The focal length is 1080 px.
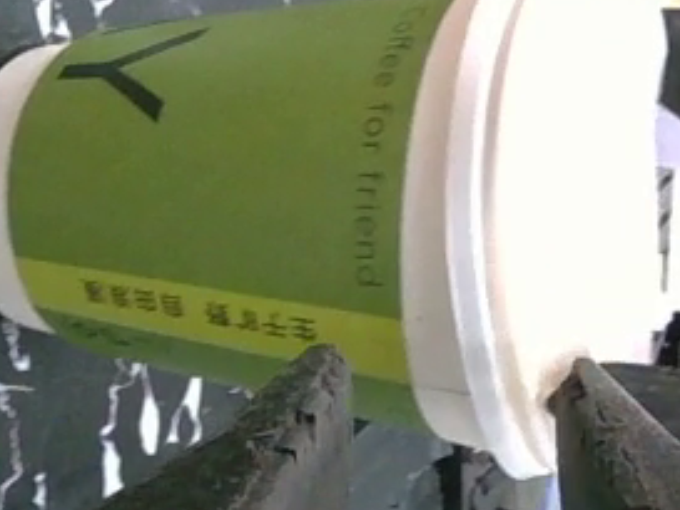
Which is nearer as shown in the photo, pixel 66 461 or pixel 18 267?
pixel 18 267

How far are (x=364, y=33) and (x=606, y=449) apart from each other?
91mm

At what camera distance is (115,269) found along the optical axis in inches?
7.53

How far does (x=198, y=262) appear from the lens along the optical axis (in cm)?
18.0

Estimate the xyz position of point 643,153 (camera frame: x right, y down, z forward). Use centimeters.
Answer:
(5.5, -1.9, 19.1)

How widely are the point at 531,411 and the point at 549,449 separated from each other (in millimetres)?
11

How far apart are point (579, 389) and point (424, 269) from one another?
0.122 feet

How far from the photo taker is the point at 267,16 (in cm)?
19.3

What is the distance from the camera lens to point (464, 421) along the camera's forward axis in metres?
0.17

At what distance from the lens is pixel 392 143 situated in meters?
0.16

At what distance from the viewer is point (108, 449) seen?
261mm

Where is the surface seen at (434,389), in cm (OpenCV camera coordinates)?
(1.5, 2.0, 16.3)

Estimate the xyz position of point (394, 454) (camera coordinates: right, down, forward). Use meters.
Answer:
(0.022, 0.075, 0.409)

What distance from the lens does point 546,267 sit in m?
0.16

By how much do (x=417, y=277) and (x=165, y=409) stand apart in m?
0.14

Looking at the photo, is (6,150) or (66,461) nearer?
(6,150)

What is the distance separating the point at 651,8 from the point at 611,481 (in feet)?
0.39

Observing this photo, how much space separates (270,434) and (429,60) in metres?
0.07

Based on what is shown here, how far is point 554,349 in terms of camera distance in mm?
164

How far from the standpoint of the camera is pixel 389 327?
16.2 centimetres
